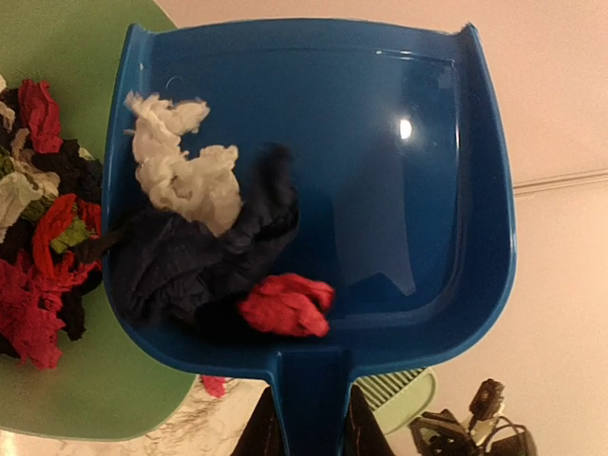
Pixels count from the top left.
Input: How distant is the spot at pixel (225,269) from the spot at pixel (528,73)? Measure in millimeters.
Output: 618 millimeters
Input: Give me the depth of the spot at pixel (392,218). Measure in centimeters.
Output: 9.6 centimeters
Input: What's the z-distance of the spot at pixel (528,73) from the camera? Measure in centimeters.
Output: 43.3 centimeters
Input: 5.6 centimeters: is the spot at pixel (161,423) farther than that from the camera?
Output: yes
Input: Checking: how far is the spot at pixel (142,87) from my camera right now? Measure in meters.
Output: 0.093 meters
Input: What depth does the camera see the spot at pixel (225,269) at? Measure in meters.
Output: 0.086 meters
